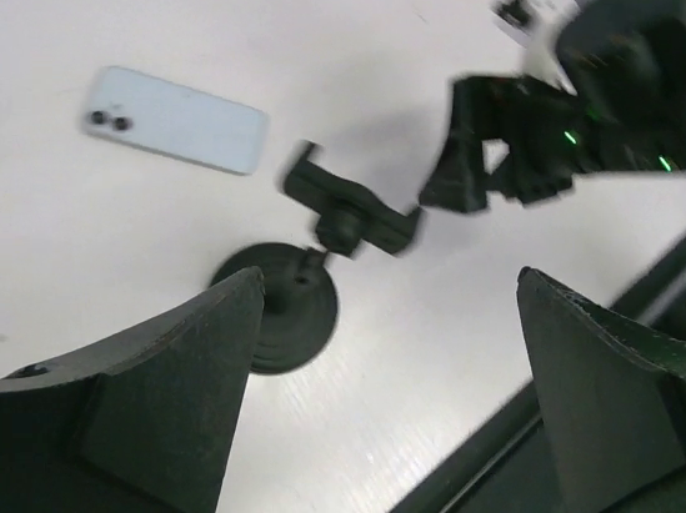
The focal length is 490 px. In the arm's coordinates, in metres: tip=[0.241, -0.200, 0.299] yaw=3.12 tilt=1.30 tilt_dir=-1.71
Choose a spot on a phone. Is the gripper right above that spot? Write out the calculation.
Phone: pixel (178, 120)
Going straight down, the gripper lands at: (254, 366)
Gap right in the picture: about -0.092 m
Gap up in the picture: about 0.211 m
Picture right, in the arm's axes = (cos(yaw), sin(yaw)) = (cos(3.12), sin(3.12)) = (-1.000, 0.022)
Picture up, in the arm's axes = (-sin(yaw), cos(yaw)) = (-0.022, -1.000)
Move = gap right * picture right + gap up * picture up = -0.092 * (-1.000, 0.022) + 0.211 * (-0.022, -1.000) = (0.087, -0.213) m
Goal = tip + move = (0.241, -0.200) + (0.087, -0.213) = (0.328, -0.413) m
Distance to move = sqrt(0.087^2 + (-0.213)^2) = 0.230 m
Lined up (within 0.02 m)? 0.230 >= 0.02, so no
